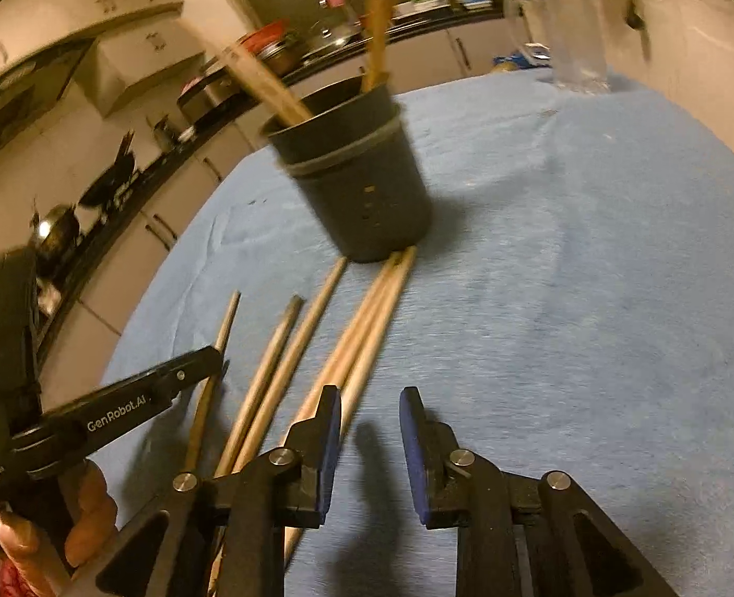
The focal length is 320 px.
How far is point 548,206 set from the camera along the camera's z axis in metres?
0.174

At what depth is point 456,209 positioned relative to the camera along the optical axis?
0.676 ft

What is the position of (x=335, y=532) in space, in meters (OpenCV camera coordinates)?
(-0.013, 0.097, 0.108)

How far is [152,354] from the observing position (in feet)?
0.843

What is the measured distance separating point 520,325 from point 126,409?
0.588ft

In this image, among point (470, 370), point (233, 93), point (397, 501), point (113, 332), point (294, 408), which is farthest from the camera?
point (233, 93)

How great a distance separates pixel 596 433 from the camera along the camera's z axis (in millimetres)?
92

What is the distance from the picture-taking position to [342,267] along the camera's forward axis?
0.692 feet

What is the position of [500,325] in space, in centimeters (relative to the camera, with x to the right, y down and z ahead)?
(6.3, 1.2, 14.1)

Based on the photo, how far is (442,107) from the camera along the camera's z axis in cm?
34.1

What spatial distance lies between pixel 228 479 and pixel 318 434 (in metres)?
0.031

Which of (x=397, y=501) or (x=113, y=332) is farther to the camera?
(x=113, y=332)

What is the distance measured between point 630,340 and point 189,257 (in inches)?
16.85

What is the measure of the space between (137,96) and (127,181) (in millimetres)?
812

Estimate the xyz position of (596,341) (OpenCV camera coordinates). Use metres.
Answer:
(0.101, 0.018, 0.114)

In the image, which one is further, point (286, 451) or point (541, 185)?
point (541, 185)

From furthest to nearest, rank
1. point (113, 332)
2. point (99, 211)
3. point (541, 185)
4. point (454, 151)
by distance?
point (99, 211) → point (113, 332) → point (454, 151) → point (541, 185)

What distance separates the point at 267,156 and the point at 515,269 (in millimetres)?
471

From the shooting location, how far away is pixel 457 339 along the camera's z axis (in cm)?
14.6

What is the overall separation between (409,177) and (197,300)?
0.222 m

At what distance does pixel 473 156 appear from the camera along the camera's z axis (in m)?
0.241

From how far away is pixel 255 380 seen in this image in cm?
17.3
